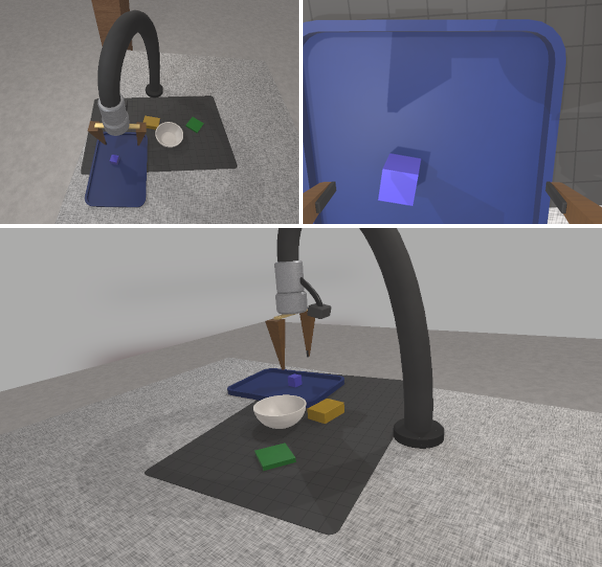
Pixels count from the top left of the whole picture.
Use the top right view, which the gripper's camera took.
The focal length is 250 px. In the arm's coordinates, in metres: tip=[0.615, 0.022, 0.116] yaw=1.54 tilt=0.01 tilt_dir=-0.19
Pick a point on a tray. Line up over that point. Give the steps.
Tray: pixel (441, 120)
Spot straight below the gripper: (440, 134)
Error right in the picture ≈ 0.001 m
Error up in the picture ≈ 0.012 m
Picture right, in the arm's axes = (cos(yaw), sin(yaw)) = (cos(1.54), sin(1.54)) = (0.031, 1.000)
Picture up, in the arm's axes = (-sin(yaw), cos(yaw)) = (-1.000, 0.031)
Move = error right × picture right + error up × picture up = 0.001 × (0.031, 1.000) + 0.012 × (-1.000, 0.031) = (-0.012, 0.001) m
New position = tip + move = (0.615, 0.022) + (-0.012, 0.001) = (0.603, 0.023) m
Length of the move = √((-0.012)² + 0.001²) = 0.012 m
Lined up to begin with (within 0.02 m)? 0.012 < 0.02, so yes
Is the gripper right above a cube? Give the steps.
Cube: pixel (399, 179)
Spot straight below the gripper: (440, 134)
Error right in the picture ≈ -0.030 m
Error up in the picture ≈ -0.025 m
Picture right, in the arm's axes = (cos(yaw), sin(yaw)) = (cos(1.54), sin(1.54)) = (0.031, 1.000)
Picture up, in the arm's axes = (-sin(yaw), cos(yaw)) = (-1.000, 0.031)
Move = error right × picture right + error up × picture up = -0.030 × (0.031, 1.000) + (-0.025) × (-1.000, 0.031) = (0.024, -0.031) m
New position = tip + move = (0.615, 0.022) + (0.024, -0.031) = (0.639, -0.009) m
Length of the move = √(0.024² + (-0.031)²) = 0.039 m
Lined up (within 0.02 m)? 0.039 ≥ 0.02, so no
